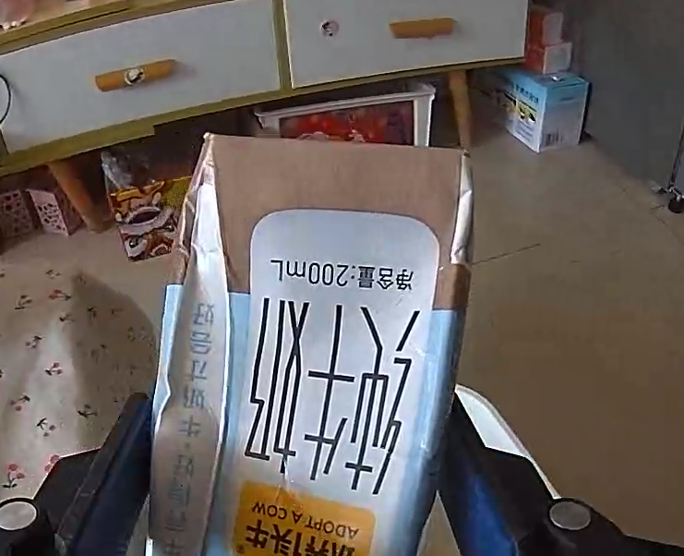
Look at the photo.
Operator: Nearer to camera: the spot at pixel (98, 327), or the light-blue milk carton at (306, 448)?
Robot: the light-blue milk carton at (306, 448)
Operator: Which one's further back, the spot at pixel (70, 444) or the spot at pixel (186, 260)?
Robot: the spot at pixel (70, 444)
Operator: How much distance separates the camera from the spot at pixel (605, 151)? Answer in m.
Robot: 1.157 m
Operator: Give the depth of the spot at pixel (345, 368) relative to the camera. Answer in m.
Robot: 0.097 m
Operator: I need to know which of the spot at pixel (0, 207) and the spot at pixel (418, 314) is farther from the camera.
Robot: the spot at pixel (0, 207)
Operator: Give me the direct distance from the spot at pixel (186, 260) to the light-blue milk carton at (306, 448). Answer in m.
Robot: 0.042 m
